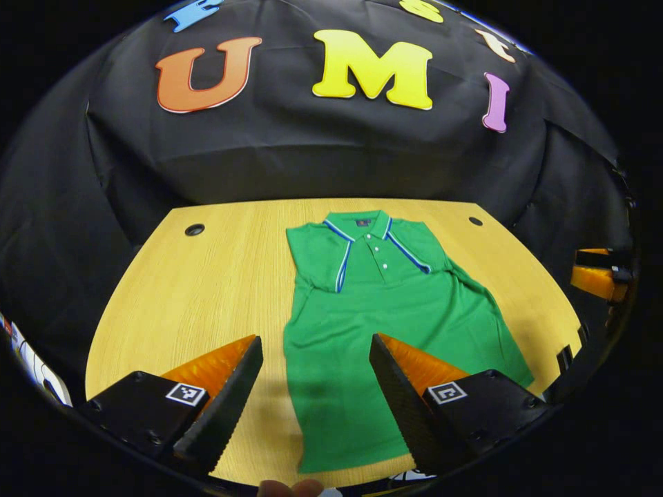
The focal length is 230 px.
less depth (the green polo shirt @ (390, 310) vs the point at (255, 150)):
the green polo shirt @ (390, 310)
the point at (371, 239)/the wooden table @ (190, 304) closer to camera:
the wooden table @ (190, 304)
estimated depth of the point at (233, 129):
448 mm
the point at (248, 384) or the point at (427, 290) farther away:
the point at (427, 290)
more distant: the point at (151, 170) or the point at (485, 315):
the point at (151, 170)
true distance the wooden table @ (190, 304) to the point at (485, 315):
500 mm
distance the point at (233, 129) to the green polo shirt @ (390, 310):
584 mm
the point at (427, 290) → the point at (151, 170) length:
771 mm
